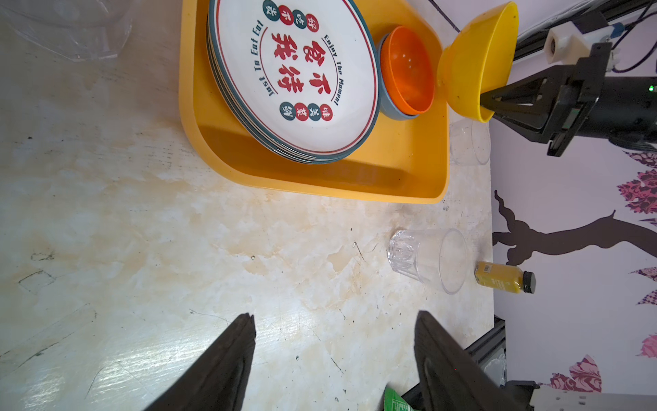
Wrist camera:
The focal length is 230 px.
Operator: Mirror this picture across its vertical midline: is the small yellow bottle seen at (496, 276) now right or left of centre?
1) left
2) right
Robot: 1) left
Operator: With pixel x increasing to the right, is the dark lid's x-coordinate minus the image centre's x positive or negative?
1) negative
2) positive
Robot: 2) positive
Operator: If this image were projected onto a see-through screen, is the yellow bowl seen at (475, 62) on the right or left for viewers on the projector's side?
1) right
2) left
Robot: 1) right
